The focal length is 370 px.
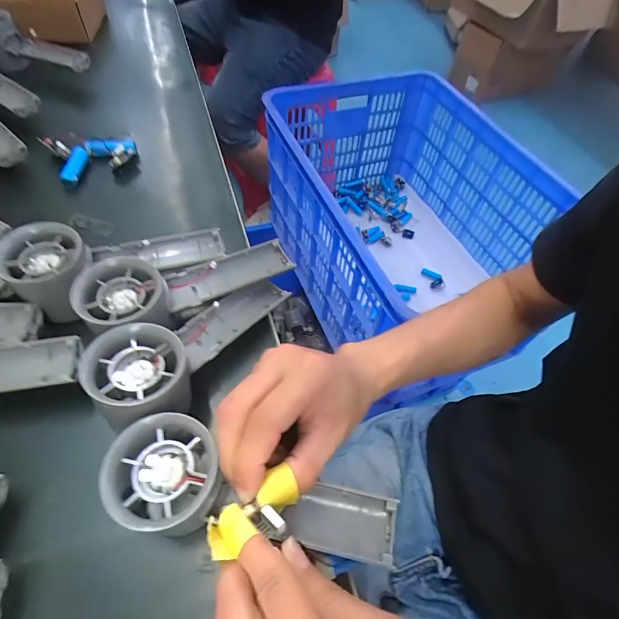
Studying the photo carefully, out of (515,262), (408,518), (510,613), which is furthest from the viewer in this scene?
(515,262)

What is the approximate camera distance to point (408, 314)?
46.2cm

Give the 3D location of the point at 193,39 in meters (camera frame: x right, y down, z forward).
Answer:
(-0.387, -0.896, 1.243)

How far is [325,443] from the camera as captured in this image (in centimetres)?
21.7

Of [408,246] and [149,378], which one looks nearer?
[149,378]

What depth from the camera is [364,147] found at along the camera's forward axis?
0.904 m

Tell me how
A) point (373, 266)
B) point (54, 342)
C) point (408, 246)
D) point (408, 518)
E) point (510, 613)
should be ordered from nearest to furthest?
point (54, 342), point (510, 613), point (408, 518), point (373, 266), point (408, 246)

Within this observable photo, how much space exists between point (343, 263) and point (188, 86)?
1.069 feet

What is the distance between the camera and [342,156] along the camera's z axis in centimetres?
89.9

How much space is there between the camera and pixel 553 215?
645 millimetres

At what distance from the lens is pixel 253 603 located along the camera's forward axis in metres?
0.159

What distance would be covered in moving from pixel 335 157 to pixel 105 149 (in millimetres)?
599

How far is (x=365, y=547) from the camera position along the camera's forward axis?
0.208 metres

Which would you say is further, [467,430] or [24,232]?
[467,430]

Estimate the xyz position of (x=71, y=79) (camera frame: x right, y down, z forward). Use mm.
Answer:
(-316, -306, 496)

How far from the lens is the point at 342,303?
2.228 ft

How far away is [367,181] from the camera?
973 millimetres

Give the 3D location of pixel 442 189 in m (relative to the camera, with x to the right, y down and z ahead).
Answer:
(0.311, -0.281, 0.875)

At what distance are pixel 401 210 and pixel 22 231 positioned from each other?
2.740ft

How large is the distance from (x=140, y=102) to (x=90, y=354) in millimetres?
842

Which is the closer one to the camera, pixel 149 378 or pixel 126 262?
pixel 149 378

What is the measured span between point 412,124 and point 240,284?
795 millimetres

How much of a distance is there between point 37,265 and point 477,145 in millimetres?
780
